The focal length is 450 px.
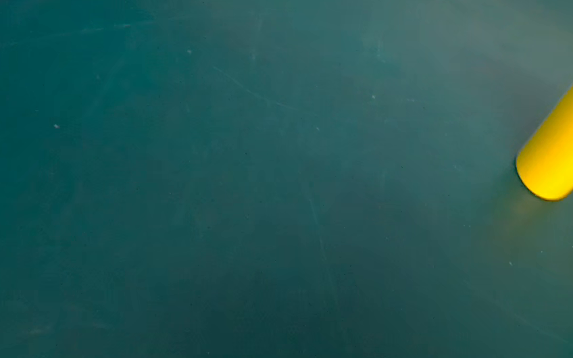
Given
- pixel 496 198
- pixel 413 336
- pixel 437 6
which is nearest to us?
pixel 413 336

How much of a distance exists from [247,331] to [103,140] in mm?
94

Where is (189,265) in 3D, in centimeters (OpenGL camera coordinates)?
(-3.2, -2.9, -18.4)

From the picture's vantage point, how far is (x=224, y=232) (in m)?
0.189

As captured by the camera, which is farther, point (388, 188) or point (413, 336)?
point (388, 188)

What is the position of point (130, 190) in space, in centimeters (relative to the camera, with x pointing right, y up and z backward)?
(-5.7, -0.3, -19.7)

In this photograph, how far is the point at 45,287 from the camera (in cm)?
18.1

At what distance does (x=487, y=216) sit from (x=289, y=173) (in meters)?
0.089

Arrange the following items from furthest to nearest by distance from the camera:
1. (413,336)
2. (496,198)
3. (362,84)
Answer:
(362,84) > (496,198) > (413,336)

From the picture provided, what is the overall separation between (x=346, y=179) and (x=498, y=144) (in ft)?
0.263

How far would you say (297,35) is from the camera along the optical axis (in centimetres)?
23.8

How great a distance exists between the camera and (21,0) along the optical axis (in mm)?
240

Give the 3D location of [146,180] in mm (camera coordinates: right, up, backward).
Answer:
(-52, 1, -199)

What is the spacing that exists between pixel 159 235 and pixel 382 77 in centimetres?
12.1

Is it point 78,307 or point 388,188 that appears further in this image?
point 388,188

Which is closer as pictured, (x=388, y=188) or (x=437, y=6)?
(x=388, y=188)

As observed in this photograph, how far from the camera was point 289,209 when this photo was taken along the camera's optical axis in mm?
193

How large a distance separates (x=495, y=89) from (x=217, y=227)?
0.154 m

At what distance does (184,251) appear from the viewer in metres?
0.186

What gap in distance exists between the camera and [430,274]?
180 millimetres

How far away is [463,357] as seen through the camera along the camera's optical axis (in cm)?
16.7

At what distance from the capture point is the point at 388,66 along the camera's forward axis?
22.9cm

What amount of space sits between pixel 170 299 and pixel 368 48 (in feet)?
0.468
